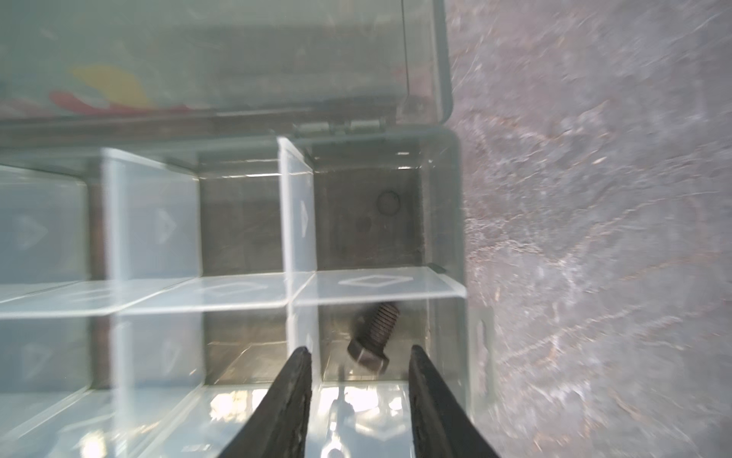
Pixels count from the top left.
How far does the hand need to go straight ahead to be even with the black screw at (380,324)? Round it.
The black screw at (380,324) lies ahead of the gripper tips, along the gripper axis, by 5 cm.
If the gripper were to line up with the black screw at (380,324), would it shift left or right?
In the photo, the black screw at (380,324) is found to the right of the gripper.
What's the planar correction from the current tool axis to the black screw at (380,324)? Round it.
The sideways and vertical offset from the gripper's axis to the black screw at (380,324) is 1 cm right and 3 cm down.
